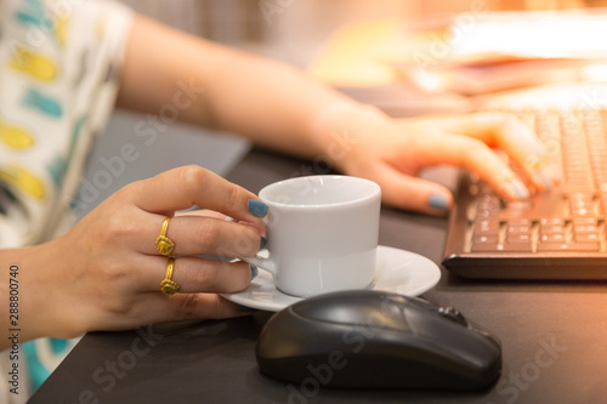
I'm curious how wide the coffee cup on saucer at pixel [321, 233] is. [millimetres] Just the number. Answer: 70
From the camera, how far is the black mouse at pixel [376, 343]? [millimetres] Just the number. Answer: 483
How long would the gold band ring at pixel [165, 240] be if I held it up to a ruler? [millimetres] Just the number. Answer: 18
